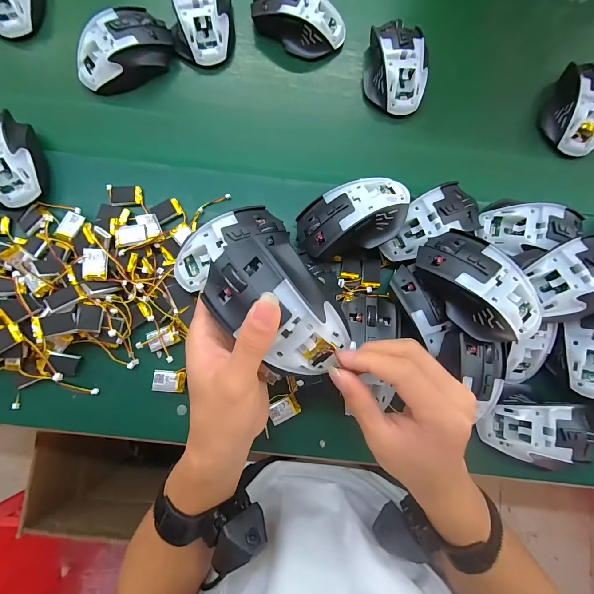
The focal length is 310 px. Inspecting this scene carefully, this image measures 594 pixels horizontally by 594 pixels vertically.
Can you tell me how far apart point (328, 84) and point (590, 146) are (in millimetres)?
325

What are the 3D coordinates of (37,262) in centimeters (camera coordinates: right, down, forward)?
(-25.8, -3.4, 30.8)

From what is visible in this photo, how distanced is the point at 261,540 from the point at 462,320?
9.58 inches

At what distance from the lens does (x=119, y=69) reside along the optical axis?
0.357m

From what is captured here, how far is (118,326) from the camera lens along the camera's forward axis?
12.45 inches

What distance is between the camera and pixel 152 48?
370 millimetres

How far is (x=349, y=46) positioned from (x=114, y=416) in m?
0.529

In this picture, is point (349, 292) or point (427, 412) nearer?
point (427, 412)

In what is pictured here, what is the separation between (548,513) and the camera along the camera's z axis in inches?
41.51

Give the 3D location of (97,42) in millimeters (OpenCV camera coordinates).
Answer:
(-225, -287, 349)

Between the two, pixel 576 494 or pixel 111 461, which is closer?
pixel 111 461

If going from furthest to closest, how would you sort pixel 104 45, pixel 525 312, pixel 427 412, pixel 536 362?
1. pixel 104 45
2. pixel 536 362
3. pixel 525 312
4. pixel 427 412

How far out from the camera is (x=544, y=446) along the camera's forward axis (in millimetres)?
293

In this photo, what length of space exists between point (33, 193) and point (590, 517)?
5.520ft

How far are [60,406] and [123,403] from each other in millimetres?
62

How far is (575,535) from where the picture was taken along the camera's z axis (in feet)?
3.400

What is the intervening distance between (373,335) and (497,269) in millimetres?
118

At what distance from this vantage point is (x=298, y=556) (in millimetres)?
271

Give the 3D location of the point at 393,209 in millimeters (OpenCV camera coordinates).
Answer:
(92, -84, 295)

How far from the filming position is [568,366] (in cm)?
30.3

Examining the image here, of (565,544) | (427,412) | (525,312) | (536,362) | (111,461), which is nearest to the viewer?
(427,412)

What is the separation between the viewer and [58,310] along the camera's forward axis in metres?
0.294

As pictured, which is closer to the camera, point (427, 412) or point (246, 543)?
point (427, 412)
